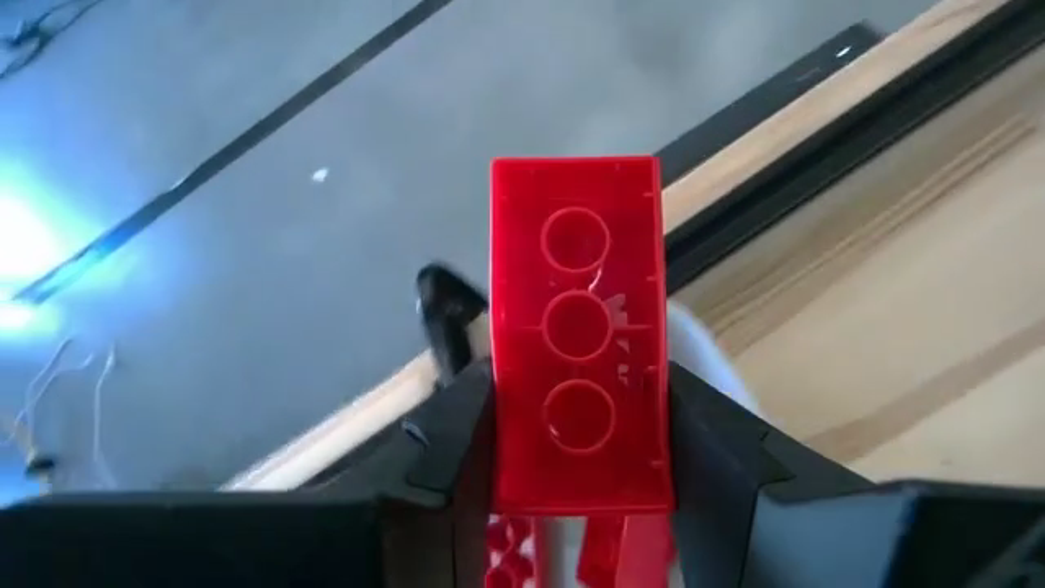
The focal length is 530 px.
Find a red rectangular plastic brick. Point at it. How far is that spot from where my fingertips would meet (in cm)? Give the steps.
Where the fingertips would meet: pixel (575, 391), depth ≈ 11.0 cm
Red rectangular plastic brick: pixel (582, 392), depth ≈ 9.4 cm
Forward = object depth - fingertip depth = 9.4 - 11.0 = -1.6 cm
Right of the fingertips ≈ 0.0 cm
Down from the fingertips ≈ -0.2 cm
Distance = √(forward² + right² + down²) = √((-1.6)² + 0.0² + (-0.2)²) = 1.6 cm
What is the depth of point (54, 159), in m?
1.94
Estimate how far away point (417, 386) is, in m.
0.26
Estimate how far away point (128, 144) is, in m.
1.84
